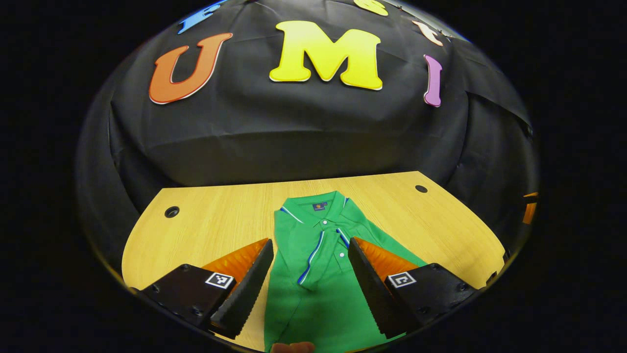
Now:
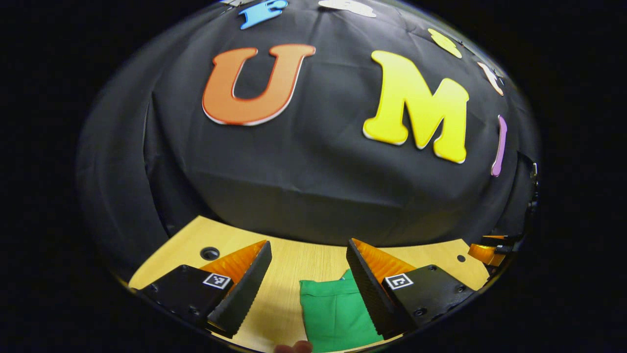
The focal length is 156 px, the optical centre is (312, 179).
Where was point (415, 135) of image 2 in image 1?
[319, 72]
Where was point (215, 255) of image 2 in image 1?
[176, 213]
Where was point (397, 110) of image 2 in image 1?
[298, 58]
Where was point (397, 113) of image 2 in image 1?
[298, 60]
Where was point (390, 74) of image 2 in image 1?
[291, 35]
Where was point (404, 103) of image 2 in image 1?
[304, 51]
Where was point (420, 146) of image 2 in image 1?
[325, 79]
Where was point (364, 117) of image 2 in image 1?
[270, 68]
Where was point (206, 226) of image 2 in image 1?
[168, 193]
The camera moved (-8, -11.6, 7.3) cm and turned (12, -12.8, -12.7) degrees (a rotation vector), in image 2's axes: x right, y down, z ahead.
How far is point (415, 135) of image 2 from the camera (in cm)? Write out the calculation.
Same point in image 1: (319, 72)
Lens distortion: too large to triangulate
Estimated depth ≈ 29.0 cm
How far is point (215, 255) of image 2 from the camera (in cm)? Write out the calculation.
Same point in image 1: (176, 213)
Lens distortion: too large to triangulate
Estimated depth ≈ 28.0 cm
